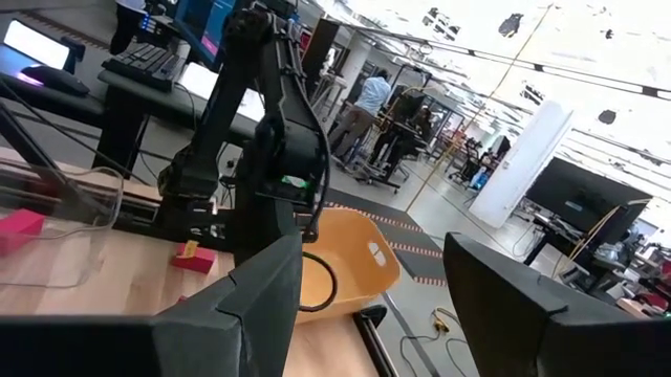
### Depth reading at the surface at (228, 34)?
1.5 feet

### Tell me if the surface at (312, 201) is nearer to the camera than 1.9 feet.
Yes

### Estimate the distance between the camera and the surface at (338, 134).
16.3 feet

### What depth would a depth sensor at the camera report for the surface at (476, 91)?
17.7 feet

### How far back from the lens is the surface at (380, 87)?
15.5 feet

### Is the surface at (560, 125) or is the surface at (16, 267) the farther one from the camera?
The surface at (560, 125)

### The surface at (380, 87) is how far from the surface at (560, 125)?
8.2 feet

